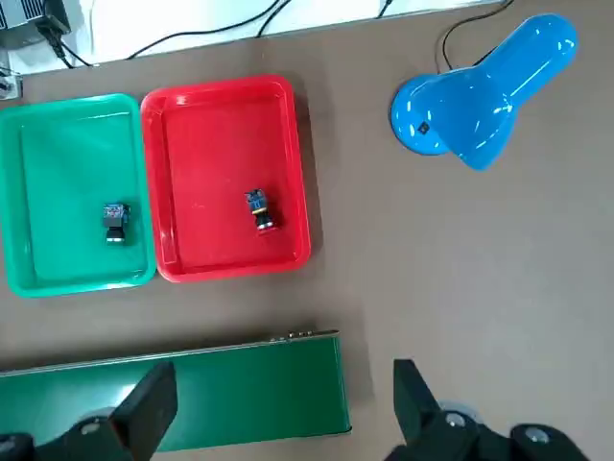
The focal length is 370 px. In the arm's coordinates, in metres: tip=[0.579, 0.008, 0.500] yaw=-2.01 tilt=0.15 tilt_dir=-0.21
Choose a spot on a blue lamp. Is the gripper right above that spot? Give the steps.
Blue lamp: pixel (484, 91)
Spot straight below the gripper: (314, 272)
Gap right in the image ≈ 0.165 m
Gap up in the image ≈ 0.188 m
Image right, in the arm's axes = (cos(yaw), sin(yaw)) = (cos(-2.01), sin(-2.01)) = (-0.425, -0.905)
Image up, in the arm's axes = (-sin(yaw), cos(yaw)) = (0.905, -0.425)
Move = gap right * image right + gap up * image up = 0.165 * (-0.425, -0.905) + 0.188 * (0.905, -0.425) = (0.100, -0.229) m
New position = tip + move = (0.579, 0.008) + (0.100, -0.229) = (0.679, -0.221) m
Length of the move = sqrt(0.100^2 + (-0.229)^2) = 0.250 m
Lined up (within 0.02 m)? 0.250 >= 0.02, so no
